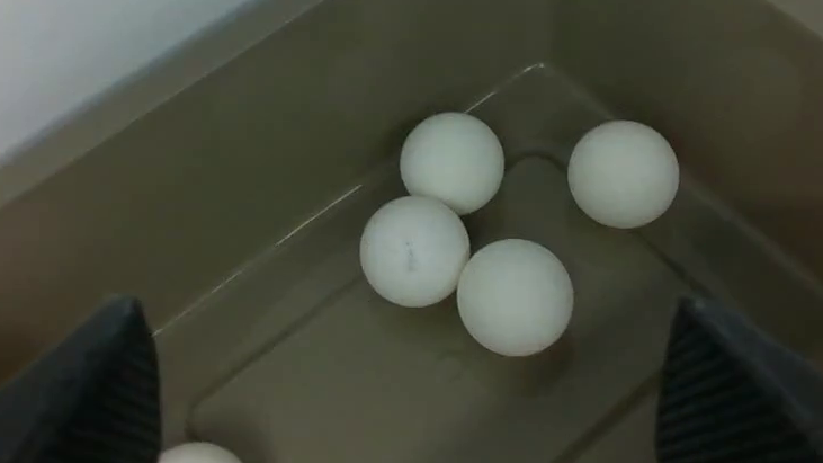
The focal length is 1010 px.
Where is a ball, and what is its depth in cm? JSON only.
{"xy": [513, 287], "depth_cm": 33.9}
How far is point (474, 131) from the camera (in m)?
0.386
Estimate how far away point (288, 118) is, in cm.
37.5
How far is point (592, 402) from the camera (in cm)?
35.3
